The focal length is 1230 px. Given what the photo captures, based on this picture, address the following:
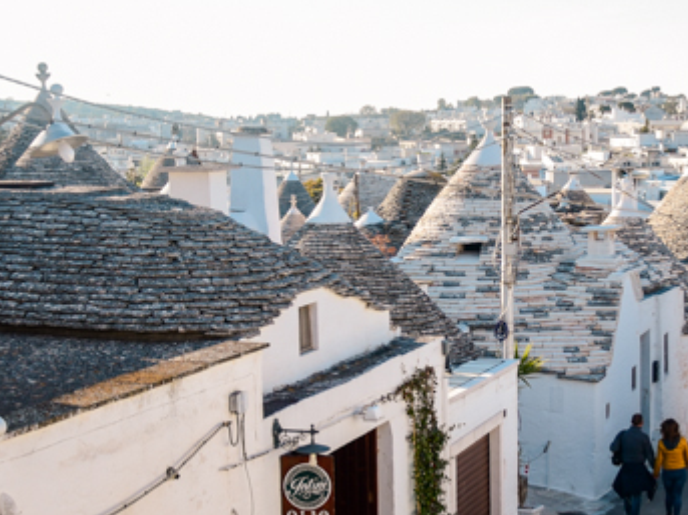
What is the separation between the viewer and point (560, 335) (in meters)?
21.9

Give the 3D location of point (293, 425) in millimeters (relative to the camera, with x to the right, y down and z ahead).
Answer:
(-431, 1463, 10718)

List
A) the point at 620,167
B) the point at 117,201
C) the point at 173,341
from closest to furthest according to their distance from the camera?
the point at 173,341
the point at 117,201
the point at 620,167

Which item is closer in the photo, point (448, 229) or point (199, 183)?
point (199, 183)

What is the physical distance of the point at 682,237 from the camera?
33400 millimetres

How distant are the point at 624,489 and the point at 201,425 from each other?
1096cm

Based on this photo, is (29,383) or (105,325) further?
(105,325)

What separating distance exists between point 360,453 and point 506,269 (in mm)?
5061

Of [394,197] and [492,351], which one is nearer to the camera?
[492,351]

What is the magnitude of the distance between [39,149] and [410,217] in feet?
48.8

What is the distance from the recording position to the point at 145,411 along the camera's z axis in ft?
27.7

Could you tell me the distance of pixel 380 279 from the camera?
56.7 ft

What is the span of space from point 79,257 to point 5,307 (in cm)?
86

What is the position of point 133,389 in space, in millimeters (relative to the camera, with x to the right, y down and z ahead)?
(-1386, 879, 8268)

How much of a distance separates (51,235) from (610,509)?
12.1 m

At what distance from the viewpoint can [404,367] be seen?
42.6ft

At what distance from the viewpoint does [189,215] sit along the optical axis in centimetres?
1218

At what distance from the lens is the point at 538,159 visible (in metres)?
71.0

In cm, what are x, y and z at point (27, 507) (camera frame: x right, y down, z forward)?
(-185, 147, 735)

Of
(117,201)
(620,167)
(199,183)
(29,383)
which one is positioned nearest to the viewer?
(29,383)

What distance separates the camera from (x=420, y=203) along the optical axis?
1350 inches

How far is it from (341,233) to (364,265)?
0.92 metres

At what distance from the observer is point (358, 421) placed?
11984 mm
